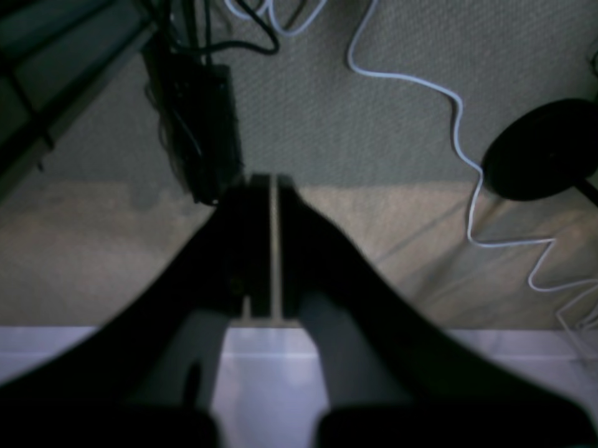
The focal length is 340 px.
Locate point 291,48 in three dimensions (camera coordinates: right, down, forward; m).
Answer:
(-0.010, -0.237, 0.459)

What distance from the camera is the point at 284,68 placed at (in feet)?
1.561

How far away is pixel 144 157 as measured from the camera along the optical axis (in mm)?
527

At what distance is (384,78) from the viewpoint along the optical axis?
500 millimetres

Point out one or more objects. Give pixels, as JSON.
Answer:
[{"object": "white cable", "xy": [458, 124]}]

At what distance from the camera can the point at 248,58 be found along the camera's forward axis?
46.2 cm

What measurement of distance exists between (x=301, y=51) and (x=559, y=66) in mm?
371

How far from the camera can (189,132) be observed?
0.491 metres

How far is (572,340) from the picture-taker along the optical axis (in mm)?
1008

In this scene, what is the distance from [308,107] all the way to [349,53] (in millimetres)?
91

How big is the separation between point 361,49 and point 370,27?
0.092 ft

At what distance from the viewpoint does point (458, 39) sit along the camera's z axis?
0.473 meters

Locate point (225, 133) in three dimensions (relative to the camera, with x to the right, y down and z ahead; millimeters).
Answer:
(-110, -136, 505)

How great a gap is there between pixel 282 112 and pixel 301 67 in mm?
71

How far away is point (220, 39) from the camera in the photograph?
1.447 ft
